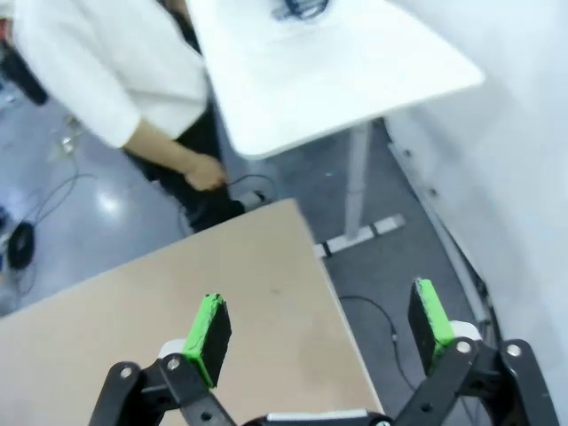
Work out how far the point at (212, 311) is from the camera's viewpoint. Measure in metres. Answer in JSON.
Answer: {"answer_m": 0.117}
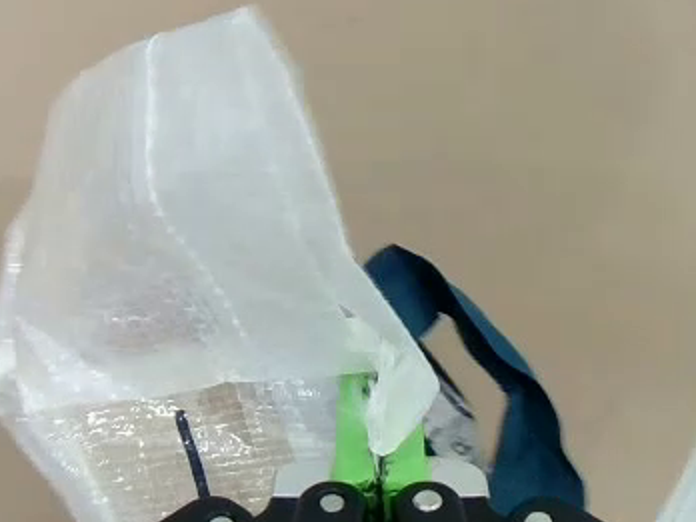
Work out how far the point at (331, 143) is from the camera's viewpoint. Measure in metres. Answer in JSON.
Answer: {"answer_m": 0.388}
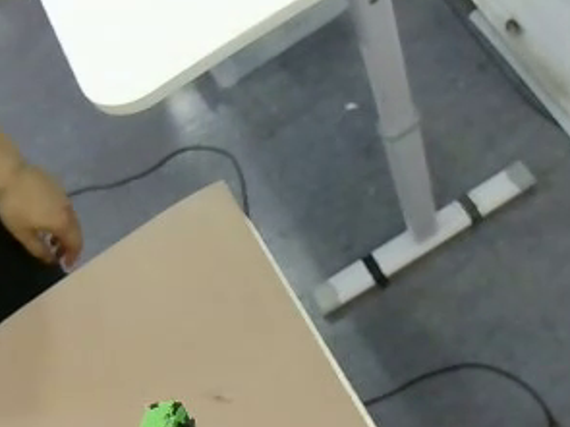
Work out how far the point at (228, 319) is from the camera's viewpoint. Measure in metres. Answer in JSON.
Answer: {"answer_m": 0.405}
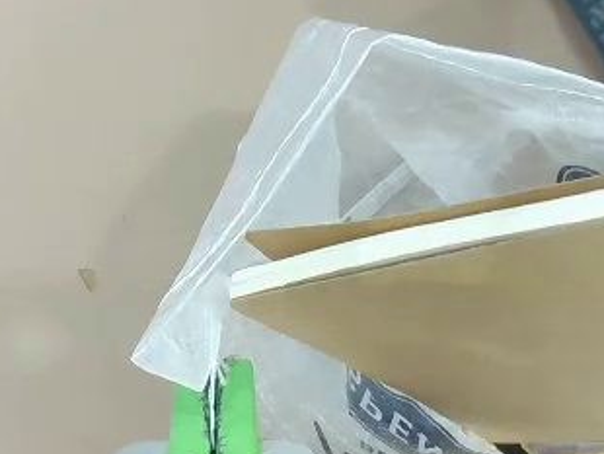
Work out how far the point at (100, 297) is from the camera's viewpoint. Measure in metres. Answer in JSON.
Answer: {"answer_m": 0.348}
